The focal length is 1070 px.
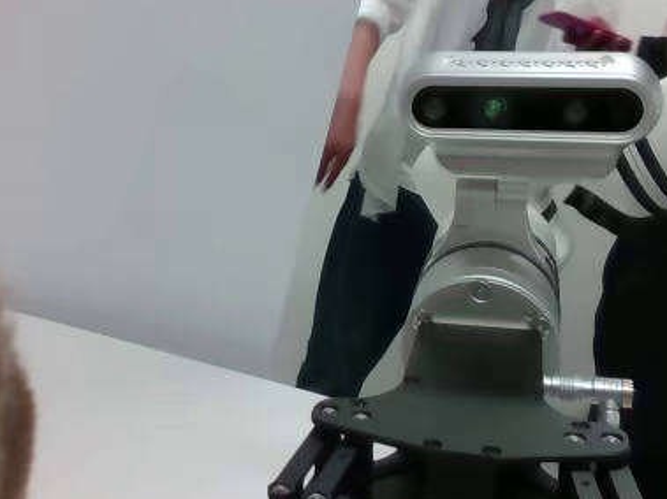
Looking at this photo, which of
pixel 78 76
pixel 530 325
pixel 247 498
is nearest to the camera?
pixel 530 325

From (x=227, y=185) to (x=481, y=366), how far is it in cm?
56.4

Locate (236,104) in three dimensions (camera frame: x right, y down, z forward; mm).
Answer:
(-79, -119, 867)

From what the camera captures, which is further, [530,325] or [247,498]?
[247,498]

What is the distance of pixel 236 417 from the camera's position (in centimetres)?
78.0

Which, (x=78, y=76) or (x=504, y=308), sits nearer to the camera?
(x=504, y=308)

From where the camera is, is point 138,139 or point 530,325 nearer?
point 530,325

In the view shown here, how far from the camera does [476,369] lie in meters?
0.338

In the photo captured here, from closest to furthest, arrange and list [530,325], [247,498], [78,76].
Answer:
[530,325] → [247,498] → [78,76]

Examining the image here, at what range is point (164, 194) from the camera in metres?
0.872

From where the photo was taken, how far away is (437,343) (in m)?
0.348

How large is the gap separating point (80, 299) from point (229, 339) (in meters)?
0.130

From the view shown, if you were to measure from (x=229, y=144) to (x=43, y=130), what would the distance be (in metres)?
0.151

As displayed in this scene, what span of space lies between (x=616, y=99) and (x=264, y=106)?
546 mm

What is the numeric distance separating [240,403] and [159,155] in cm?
21.3

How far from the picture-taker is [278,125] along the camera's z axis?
87.6 centimetres

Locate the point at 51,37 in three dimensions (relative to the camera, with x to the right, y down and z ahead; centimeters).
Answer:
(-22.3, -16.9, 83.4)

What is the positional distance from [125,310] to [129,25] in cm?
23.4

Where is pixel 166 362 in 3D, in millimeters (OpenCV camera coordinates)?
(-134, 91, 855)

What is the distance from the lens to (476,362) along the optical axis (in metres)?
0.341

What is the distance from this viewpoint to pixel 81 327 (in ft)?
2.906

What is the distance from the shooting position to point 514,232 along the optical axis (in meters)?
0.385

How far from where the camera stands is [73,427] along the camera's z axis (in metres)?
0.677
